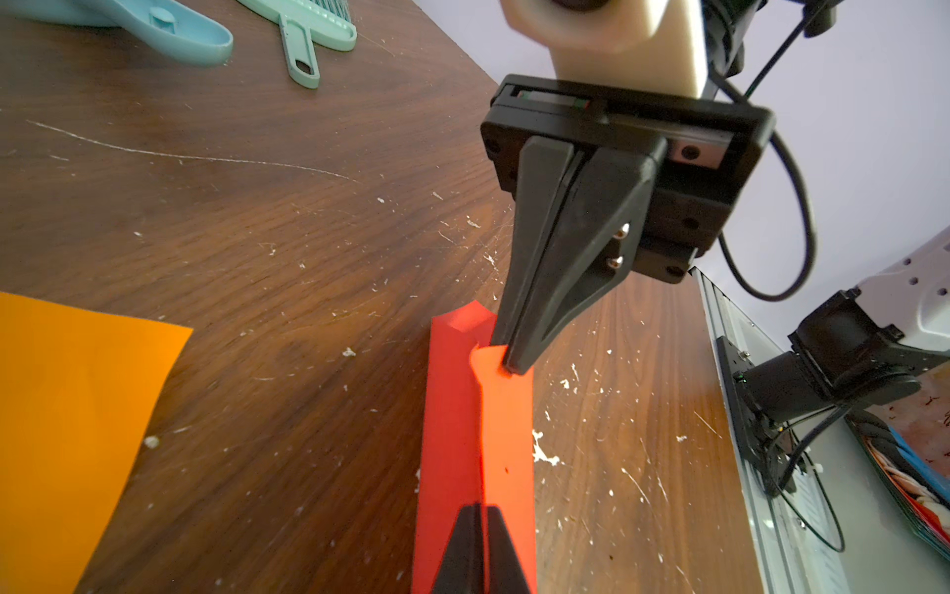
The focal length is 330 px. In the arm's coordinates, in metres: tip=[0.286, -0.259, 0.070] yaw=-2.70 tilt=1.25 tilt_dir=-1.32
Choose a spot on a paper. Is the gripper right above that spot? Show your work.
Paper: pixel (84, 364)
Going straight down, the gripper lands at: (417, 543)
Error right in the picture ~ -0.119 m
Error up in the picture ~ 0.038 m
Picture right, in the arm's axes = (cos(yaw), sin(yaw)) = (cos(-2.70), sin(-2.70)) = (-0.904, -0.427)
Picture up, in the arm's axes = (-sin(yaw), cos(yaw)) = (0.427, -0.904)
Move = error right * picture right + error up * picture up = -0.119 * (-0.904, -0.427) + 0.038 * (0.427, -0.904) = (0.124, 0.016) m
Goal = tip + move = (0.286, -0.259) + (0.124, 0.016) = (0.410, -0.243) m
Length of the move = sqrt(0.124**2 + 0.016**2) = 0.125 m
Lined up (within 0.02 m)? 0.125 >= 0.02, so no
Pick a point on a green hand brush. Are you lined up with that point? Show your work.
Green hand brush: pixel (311, 21)
Going straight down, the gripper lands at: (417, 543)
Error right in the picture ~ -0.152 m
Error up in the picture ~ 0.360 m
Picture right, in the arm's axes = (cos(yaw), sin(yaw)) = (cos(-2.70), sin(-2.70)) = (-0.904, -0.427)
Picture up, in the arm's axes = (-sin(yaw), cos(yaw)) = (0.427, -0.904)
Move = error right * picture right + error up * picture up = -0.152 * (-0.904, -0.427) + 0.360 * (0.427, -0.904) = (0.291, -0.261) m
Goal = tip + move = (0.286, -0.259) + (0.291, -0.261) = (0.577, -0.520) m
Length of the move = sqrt(0.291**2 + (-0.261)**2) = 0.391 m
Lined up (within 0.02 m)? 0.391 >= 0.02, so no
